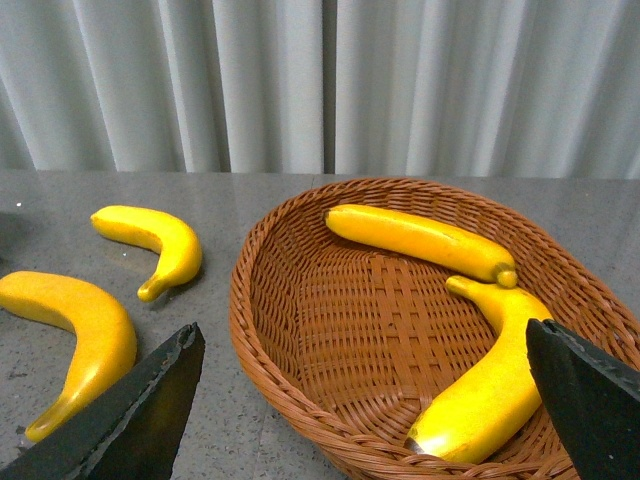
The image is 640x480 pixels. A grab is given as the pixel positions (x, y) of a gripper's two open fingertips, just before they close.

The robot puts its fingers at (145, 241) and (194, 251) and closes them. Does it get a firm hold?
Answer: No

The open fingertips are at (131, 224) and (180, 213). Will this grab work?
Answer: No

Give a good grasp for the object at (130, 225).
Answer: [[132, 260], [204, 234]]

